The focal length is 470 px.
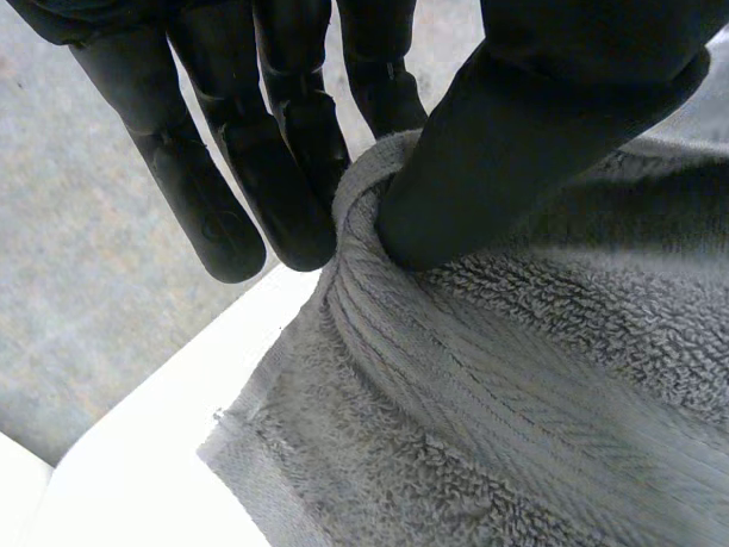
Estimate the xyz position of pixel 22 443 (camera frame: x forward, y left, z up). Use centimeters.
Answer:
(61.3, 45.8, -22.8)

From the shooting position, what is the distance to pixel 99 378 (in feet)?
2.095

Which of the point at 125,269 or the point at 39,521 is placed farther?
the point at 125,269

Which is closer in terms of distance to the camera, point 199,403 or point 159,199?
point 199,403

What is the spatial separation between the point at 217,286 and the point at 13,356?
0.269 meters

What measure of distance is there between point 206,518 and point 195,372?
0.260 metres

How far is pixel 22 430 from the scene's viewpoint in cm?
61.1

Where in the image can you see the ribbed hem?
(453,380)

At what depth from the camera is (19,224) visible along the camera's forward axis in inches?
22.38

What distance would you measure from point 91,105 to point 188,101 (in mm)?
117

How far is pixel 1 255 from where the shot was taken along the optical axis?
1.860ft

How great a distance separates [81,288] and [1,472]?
23.1 cm

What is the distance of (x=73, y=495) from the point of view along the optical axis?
19.81 inches

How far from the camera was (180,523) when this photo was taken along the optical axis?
1.123 ft

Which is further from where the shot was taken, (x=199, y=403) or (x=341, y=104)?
(x=341, y=104)

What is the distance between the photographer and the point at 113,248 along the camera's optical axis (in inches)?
24.25

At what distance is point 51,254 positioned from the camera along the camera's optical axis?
58.8cm

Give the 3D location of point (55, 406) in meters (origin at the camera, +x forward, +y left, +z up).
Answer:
(0.623, 0.419, -0.181)
